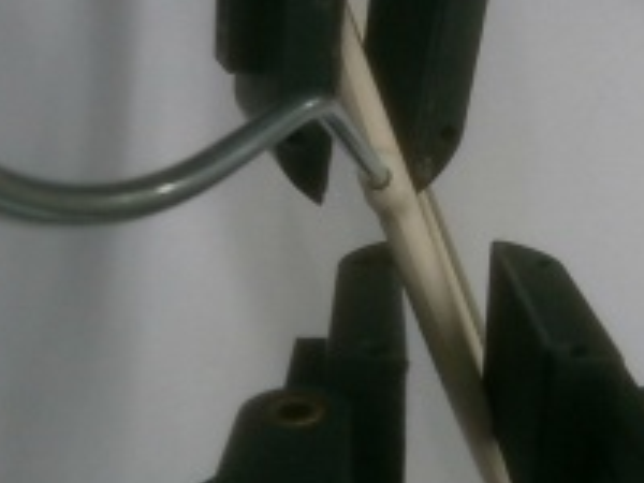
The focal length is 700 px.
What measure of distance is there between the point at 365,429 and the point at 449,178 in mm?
163

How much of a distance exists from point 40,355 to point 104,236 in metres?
0.03

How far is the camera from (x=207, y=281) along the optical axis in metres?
0.18

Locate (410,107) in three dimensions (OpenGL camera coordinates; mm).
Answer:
(12, 18, -95)

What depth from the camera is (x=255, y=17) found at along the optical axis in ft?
0.28

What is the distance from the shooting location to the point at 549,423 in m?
0.07

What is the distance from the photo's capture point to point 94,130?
0.18 meters

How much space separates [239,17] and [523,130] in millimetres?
191

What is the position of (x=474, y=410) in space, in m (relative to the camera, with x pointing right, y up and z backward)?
(0.022, -0.025, -0.100)

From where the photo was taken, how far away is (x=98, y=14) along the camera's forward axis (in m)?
0.19

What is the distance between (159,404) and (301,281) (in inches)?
1.95

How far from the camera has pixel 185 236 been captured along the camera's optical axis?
0.18 meters

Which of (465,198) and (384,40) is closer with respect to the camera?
(384,40)

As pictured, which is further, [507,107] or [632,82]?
[632,82]

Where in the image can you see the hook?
[101, 201]

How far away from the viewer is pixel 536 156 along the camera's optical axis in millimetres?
254

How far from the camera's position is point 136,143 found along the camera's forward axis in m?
0.18

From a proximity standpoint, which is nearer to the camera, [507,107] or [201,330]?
[201,330]
